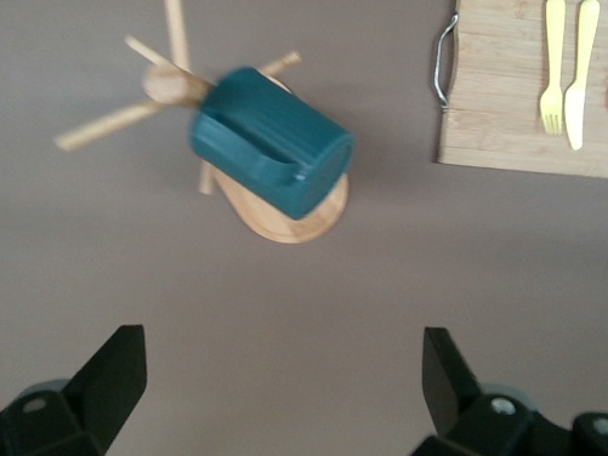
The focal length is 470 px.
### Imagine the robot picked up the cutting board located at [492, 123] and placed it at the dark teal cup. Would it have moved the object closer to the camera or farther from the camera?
closer

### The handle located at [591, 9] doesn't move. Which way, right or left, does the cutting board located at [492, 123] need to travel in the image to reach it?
right

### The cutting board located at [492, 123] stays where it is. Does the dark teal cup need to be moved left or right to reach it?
right

